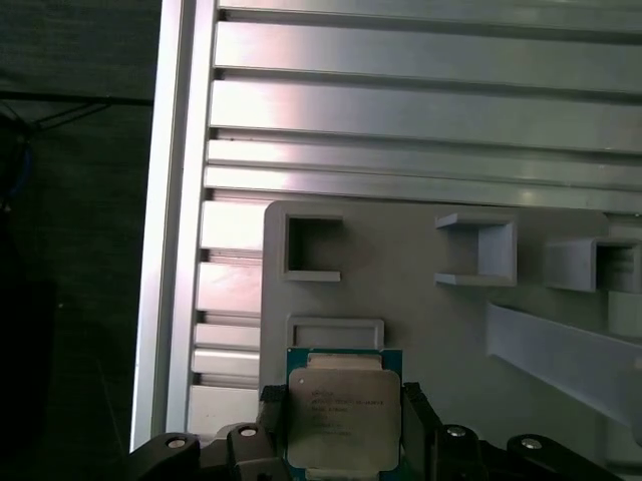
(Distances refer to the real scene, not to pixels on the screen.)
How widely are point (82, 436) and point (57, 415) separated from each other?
0.091 m

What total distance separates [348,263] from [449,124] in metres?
0.112

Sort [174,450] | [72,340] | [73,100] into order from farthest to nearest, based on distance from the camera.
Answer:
[72,340]
[73,100]
[174,450]

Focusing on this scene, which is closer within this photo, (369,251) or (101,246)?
(369,251)

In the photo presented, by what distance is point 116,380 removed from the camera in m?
1.092

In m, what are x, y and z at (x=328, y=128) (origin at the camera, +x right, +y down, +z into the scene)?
(0.006, -0.075, 0.259)

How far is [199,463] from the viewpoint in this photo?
0.103 m

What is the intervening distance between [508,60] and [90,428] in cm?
129.2

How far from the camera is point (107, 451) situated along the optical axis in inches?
43.08

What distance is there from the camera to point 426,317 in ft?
0.813

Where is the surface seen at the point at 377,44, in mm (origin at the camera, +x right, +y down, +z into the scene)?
(38, -131, 260)

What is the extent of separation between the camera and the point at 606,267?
22.8 cm

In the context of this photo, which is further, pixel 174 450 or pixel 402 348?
pixel 402 348

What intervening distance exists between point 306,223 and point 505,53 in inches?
6.78

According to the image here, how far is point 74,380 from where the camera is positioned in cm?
109.3

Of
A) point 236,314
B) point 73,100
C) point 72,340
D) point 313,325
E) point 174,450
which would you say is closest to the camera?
point 174,450

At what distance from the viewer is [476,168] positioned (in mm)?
258

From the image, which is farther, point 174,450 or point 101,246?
point 101,246

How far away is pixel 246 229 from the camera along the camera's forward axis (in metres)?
0.258

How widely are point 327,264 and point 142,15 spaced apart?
1232 mm

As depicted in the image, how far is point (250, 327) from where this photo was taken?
25.7cm

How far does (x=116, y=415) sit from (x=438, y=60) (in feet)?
3.958

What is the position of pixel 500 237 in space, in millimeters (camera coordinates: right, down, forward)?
(101, -4, 220)
